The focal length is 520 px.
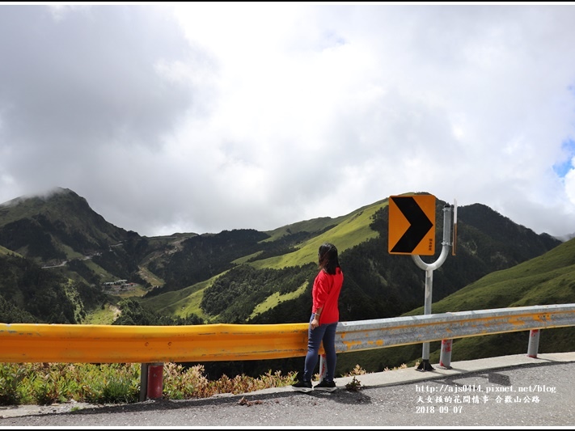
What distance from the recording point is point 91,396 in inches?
243

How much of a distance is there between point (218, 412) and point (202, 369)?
1806 millimetres

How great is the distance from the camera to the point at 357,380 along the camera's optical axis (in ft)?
24.1

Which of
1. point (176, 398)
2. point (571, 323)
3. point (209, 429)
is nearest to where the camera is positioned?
point (209, 429)

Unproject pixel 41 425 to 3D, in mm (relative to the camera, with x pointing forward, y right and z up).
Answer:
(5140, -2431, -2080)

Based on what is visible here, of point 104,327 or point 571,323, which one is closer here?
point 104,327

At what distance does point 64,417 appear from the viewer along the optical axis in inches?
213

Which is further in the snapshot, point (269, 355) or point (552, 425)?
point (269, 355)

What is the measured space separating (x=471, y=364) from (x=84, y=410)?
6.64 meters

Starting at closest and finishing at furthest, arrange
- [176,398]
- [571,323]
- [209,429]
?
[209,429]
[176,398]
[571,323]

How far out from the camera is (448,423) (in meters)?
5.81

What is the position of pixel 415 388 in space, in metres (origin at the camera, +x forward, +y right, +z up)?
(7.44, 1.81, -2.46)

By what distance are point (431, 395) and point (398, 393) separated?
448 millimetres

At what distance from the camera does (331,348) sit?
721 cm

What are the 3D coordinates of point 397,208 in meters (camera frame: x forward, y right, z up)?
(8.72, 1.83, 0.12)

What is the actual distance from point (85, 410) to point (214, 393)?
1.78 metres

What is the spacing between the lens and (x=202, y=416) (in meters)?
5.66

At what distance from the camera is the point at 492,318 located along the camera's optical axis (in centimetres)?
934

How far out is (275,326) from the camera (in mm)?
7209

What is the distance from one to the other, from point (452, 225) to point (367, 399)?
3.80m

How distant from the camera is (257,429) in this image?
5.29 m

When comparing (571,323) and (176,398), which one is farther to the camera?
(571,323)

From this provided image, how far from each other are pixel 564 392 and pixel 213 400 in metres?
5.00
